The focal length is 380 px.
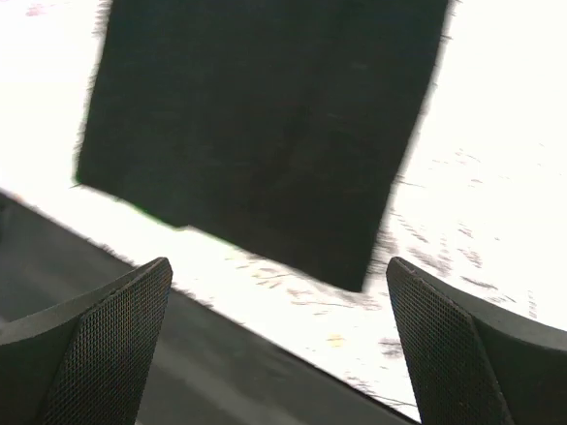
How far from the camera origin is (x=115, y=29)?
283mm

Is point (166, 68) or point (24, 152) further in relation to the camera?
point (24, 152)

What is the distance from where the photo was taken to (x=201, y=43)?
0.256 m

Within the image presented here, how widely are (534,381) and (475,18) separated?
0.194 m

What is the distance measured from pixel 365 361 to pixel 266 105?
169 millimetres

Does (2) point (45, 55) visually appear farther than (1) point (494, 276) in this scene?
Yes

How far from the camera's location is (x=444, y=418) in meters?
0.096

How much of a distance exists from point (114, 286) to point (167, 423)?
0.743 ft

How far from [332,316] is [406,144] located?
0.110 meters

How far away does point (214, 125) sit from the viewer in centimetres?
25.6

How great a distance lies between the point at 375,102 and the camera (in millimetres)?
216

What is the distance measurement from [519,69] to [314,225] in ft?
0.440

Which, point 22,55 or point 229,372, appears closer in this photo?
point 229,372

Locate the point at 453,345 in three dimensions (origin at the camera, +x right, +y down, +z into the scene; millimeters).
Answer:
(41, 32, 92)

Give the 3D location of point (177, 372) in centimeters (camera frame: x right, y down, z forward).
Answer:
(-7.8, 11.9, 27.9)

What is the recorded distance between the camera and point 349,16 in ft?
0.712

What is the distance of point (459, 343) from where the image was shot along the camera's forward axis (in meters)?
0.088

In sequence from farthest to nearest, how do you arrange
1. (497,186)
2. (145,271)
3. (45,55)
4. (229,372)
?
(45,55)
(229,372)
(497,186)
(145,271)

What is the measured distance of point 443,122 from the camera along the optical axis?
20.4 centimetres

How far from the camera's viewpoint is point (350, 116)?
0.727 feet

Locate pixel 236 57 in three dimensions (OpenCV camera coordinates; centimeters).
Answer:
(-3.1, -10.0, 24.7)

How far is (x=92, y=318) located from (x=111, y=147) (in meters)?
0.232

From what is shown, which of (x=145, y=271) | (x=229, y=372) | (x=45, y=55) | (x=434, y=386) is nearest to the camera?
(x=434, y=386)
